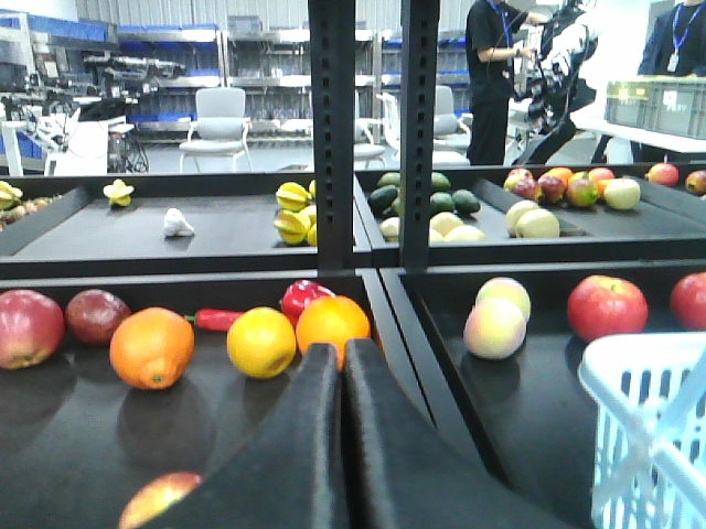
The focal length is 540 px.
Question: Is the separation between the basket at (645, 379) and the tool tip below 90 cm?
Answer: Yes.

